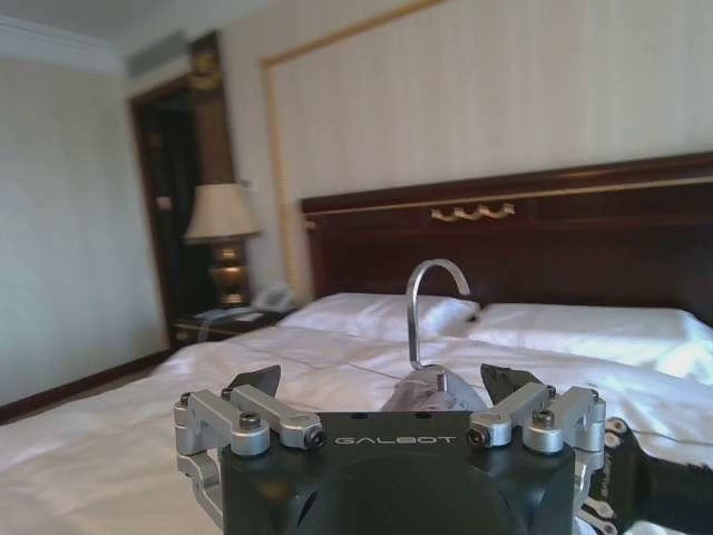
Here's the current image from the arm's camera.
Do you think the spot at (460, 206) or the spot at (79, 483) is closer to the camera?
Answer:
The spot at (79, 483).
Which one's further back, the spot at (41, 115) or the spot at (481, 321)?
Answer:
The spot at (41, 115).
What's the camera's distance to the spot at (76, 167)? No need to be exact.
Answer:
Approximately 3.1 m.
